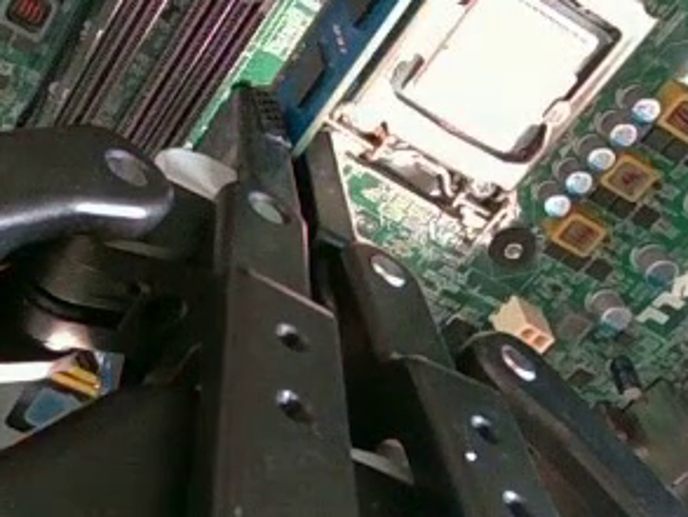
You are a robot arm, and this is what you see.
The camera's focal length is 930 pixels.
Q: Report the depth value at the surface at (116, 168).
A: 0.111 metres.
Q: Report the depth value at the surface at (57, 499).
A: 0.072 metres.
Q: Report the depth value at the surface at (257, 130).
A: 0.154 metres.
